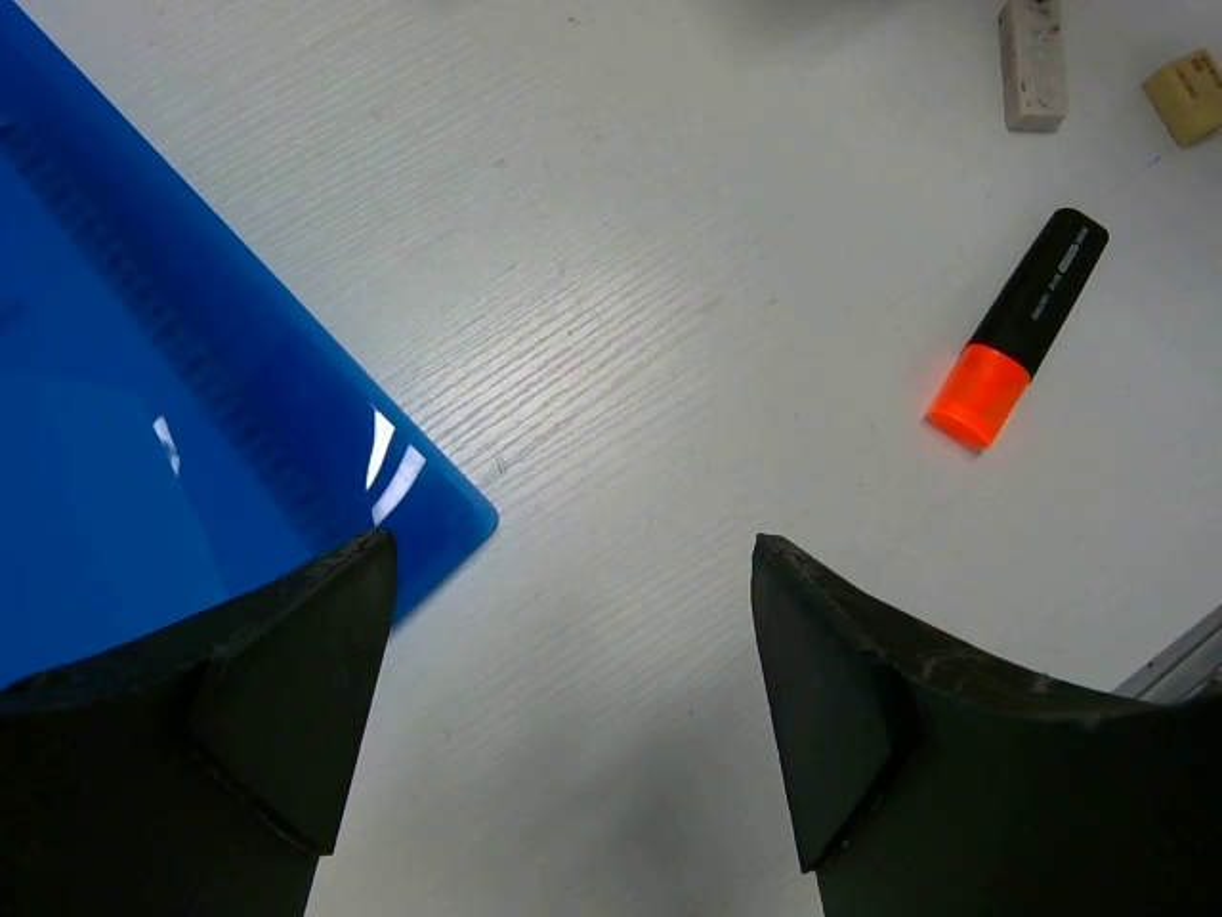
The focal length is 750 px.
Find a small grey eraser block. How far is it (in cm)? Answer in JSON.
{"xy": [1033, 52], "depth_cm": 30.4}
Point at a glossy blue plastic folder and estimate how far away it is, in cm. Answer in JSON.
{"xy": [197, 444], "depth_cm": 26.2}
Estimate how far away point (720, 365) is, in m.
0.291
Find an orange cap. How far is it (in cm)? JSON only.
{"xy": [986, 383], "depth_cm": 27.9}
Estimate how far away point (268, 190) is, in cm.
29.2
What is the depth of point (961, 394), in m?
0.280
